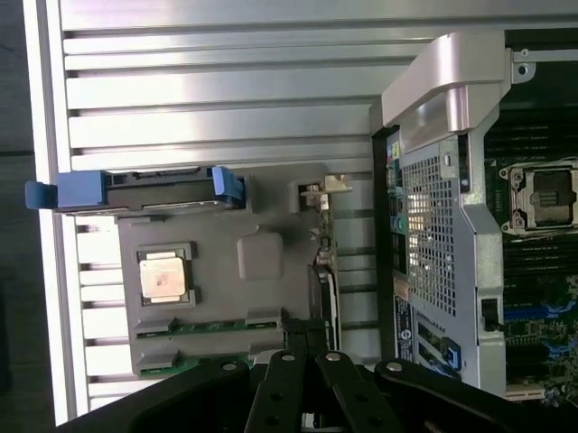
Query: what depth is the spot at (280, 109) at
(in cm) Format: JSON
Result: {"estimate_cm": 37.1}
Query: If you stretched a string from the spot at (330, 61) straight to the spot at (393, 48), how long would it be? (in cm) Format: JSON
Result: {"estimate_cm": 6.8}
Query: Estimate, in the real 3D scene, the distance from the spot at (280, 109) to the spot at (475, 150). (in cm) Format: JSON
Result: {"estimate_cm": 20.8}
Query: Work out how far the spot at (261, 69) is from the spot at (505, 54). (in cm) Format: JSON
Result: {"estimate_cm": 23.2}
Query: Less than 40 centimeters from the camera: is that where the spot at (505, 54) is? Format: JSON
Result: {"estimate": true}
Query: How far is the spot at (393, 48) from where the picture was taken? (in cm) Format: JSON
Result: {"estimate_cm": 37.2}
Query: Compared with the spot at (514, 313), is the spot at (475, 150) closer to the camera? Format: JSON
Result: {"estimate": true}
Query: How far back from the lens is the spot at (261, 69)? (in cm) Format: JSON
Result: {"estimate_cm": 36.9}
